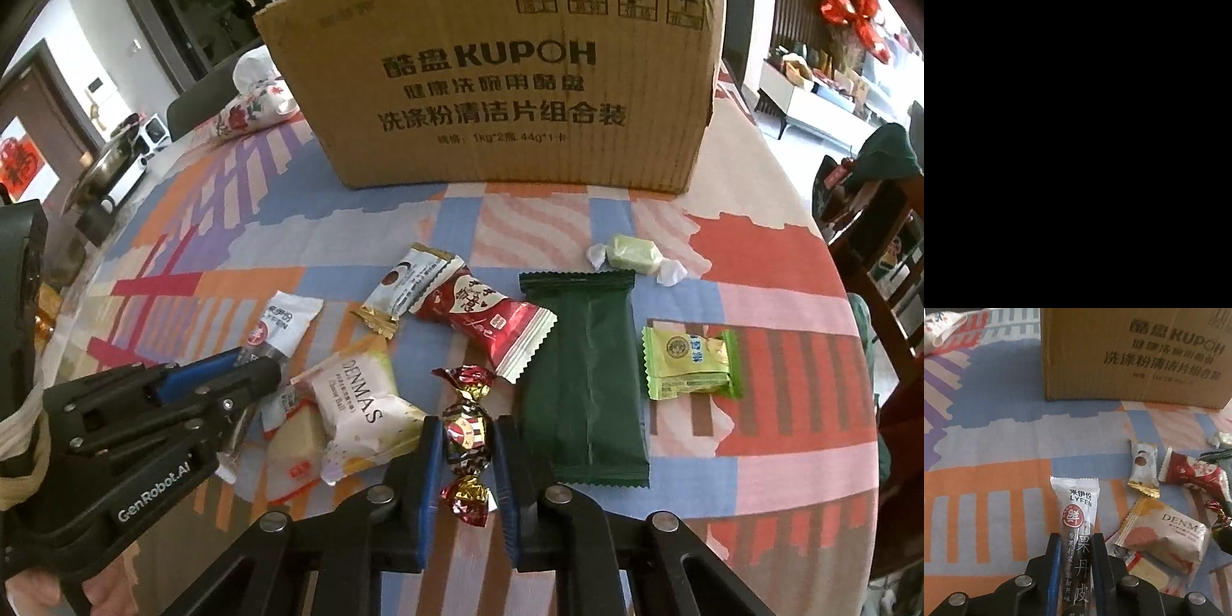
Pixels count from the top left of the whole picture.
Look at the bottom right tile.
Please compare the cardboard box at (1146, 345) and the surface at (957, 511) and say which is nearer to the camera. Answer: The surface at (957, 511).
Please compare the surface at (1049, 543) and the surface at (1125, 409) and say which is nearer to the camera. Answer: The surface at (1049, 543).
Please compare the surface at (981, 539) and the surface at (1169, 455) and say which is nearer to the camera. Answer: The surface at (981, 539).
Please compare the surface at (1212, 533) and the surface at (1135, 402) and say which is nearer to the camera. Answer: The surface at (1212, 533).
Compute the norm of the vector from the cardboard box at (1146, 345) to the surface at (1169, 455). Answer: It's about 9.7 cm.
